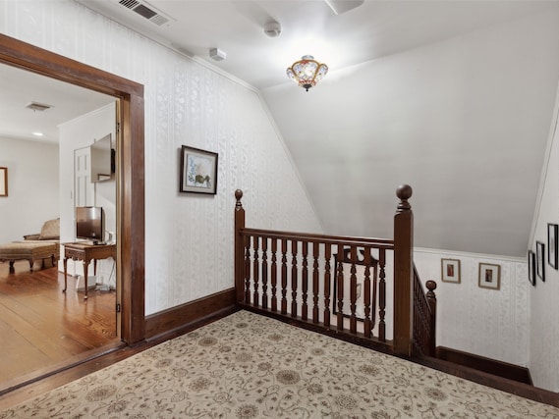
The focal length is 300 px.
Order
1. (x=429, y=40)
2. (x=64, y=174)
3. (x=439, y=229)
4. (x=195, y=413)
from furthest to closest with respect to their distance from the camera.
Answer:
1. (x=64, y=174)
2. (x=439, y=229)
3. (x=429, y=40)
4. (x=195, y=413)

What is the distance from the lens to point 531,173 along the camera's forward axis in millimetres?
3202

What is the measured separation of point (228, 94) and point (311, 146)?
4.51ft

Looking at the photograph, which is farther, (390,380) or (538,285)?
(538,285)

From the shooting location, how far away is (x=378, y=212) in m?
4.61

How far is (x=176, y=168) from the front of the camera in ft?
9.25

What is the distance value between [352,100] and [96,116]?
150 inches

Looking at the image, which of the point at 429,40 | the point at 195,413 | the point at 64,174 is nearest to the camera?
the point at 195,413

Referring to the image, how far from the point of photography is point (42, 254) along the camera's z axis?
215 inches

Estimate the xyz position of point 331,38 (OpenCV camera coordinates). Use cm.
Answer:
(45, -147, 258)

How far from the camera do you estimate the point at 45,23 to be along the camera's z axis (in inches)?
77.3

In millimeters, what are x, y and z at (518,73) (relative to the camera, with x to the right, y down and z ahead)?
(2075, -1187, 2589)

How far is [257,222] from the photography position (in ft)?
12.8

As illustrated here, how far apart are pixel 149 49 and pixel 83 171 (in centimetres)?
304

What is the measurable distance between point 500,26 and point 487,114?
84 centimetres

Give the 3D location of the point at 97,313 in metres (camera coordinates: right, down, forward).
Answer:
(-2.02, 1.16, 3.37)

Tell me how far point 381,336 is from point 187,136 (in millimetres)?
2462

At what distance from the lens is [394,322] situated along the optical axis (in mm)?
2295

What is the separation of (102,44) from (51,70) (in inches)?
17.6

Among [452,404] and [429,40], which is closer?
[452,404]

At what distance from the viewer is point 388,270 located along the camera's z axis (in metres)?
5.27

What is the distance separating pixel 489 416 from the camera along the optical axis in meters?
1.59

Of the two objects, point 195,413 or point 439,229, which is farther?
point 439,229
